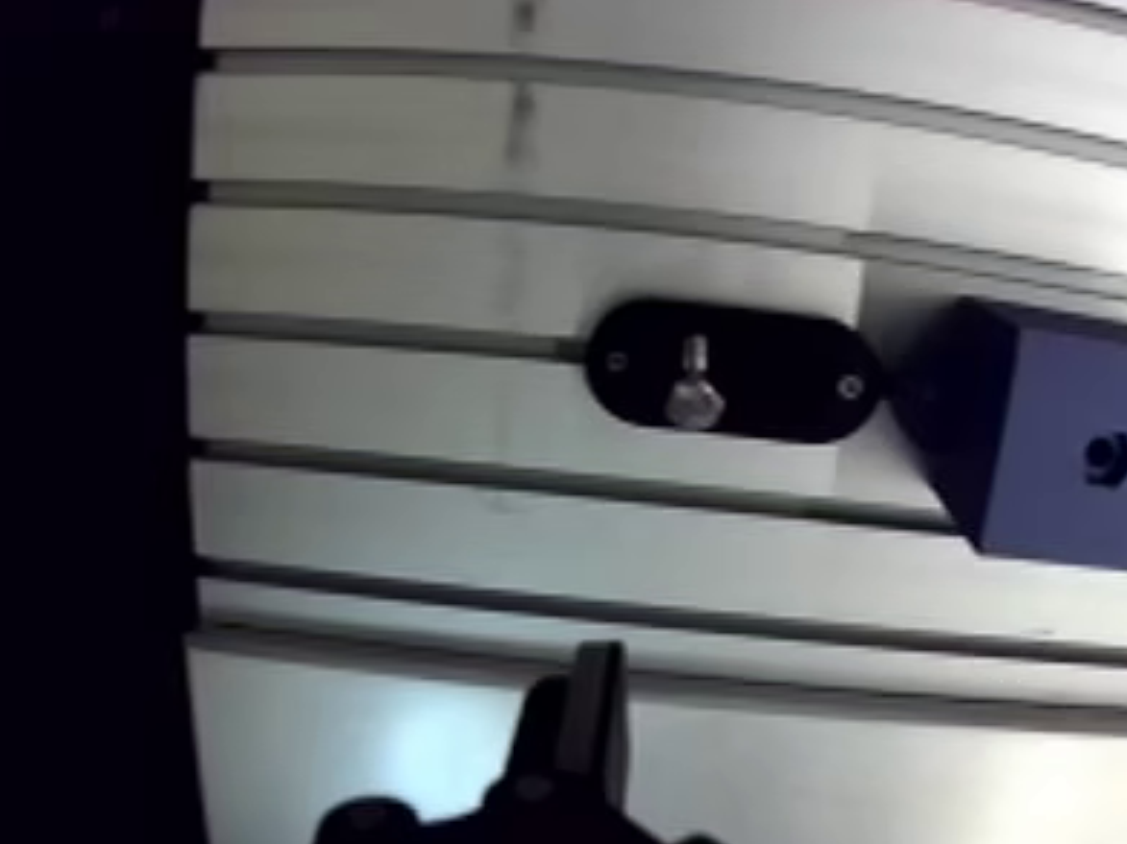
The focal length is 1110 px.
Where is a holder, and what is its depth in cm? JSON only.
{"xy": [791, 378], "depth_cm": 38.4}
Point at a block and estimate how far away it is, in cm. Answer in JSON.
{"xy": [1047, 491], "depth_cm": 33.9}
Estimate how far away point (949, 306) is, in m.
0.390
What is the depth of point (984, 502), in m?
0.342
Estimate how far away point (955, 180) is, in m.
0.373
